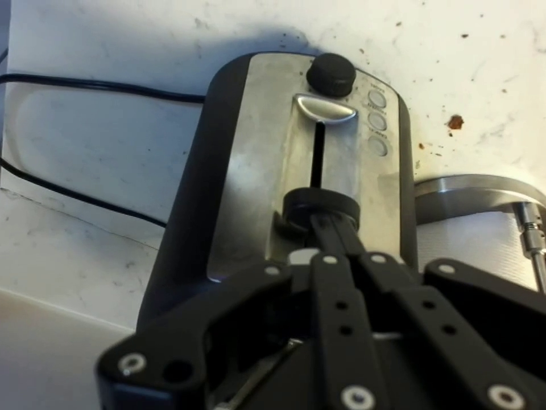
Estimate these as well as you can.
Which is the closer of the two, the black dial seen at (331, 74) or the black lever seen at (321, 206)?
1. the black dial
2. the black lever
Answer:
2.
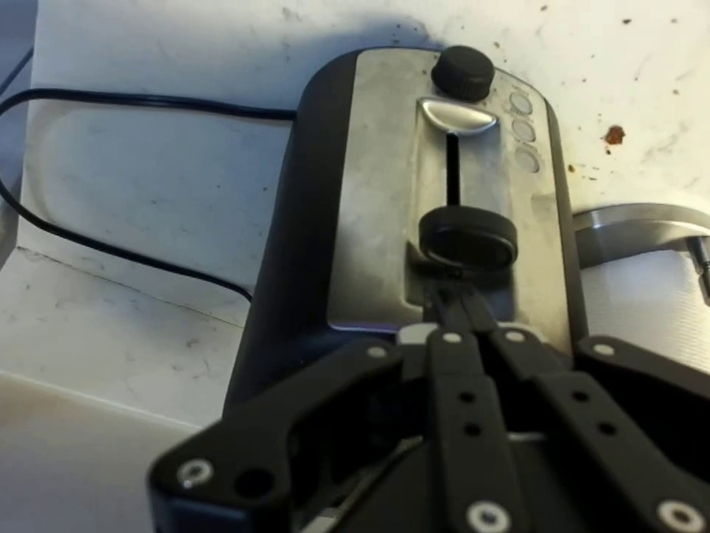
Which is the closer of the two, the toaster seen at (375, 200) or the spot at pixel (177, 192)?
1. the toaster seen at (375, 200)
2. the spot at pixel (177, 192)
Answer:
1.
